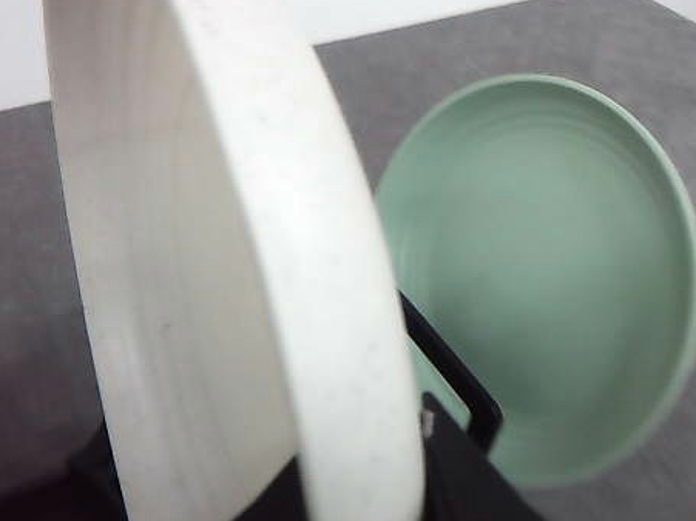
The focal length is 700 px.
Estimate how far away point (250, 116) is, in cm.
7.0
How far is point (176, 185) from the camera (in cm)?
18.4
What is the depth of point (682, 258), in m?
0.30
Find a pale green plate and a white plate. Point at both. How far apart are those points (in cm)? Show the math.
Pale green plate: pixel (540, 221), depth ≈ 36.6 cm
White plate: pixel (235, 268), depth ≈ 17.2 cm
Offset in the image plane ≈ 11.9 cm
Depth offset = 36.6 - 17.2 = 19.4 cm
Total distance = sqrt(offset in the image plane^2 + depth offset^2) = sqrt(11.9^2 + 19.4^2) = 22.8 cm
